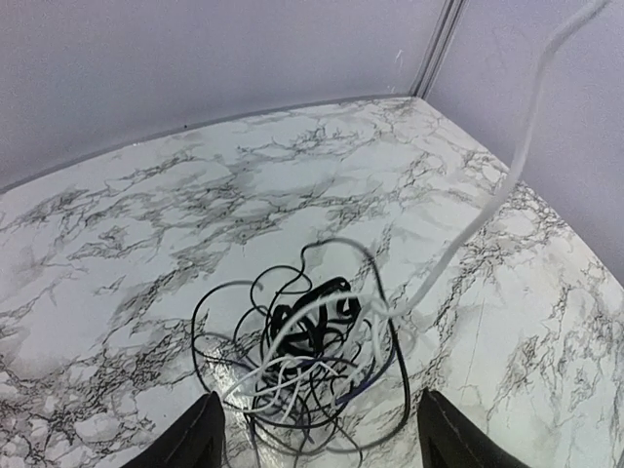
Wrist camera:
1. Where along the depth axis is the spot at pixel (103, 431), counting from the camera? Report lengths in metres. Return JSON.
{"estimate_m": 0.184}
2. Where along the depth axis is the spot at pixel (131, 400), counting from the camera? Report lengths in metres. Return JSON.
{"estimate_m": 0.207}
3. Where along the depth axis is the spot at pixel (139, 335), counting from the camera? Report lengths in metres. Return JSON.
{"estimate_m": 0.242}
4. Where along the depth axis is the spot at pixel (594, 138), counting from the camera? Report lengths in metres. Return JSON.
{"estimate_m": 0.440}
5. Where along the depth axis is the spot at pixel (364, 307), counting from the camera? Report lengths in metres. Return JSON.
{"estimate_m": 0.305}
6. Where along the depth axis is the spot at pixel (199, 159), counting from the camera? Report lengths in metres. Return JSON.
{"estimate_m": 0.393}
